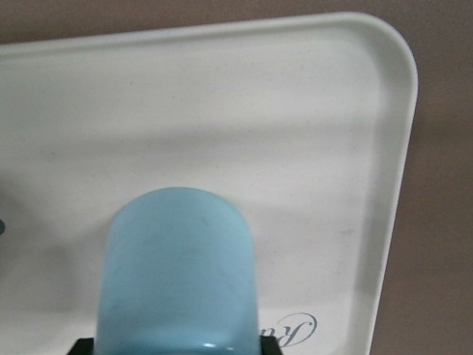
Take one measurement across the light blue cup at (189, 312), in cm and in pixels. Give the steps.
Physical span ≈ 5.9 cm
Edge pixels: (99, 312), (256, 312)
Span in the image = 256 − 99 = 157 px
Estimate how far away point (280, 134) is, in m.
0.17
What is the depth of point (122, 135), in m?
0.16
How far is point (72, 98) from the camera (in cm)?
15.5
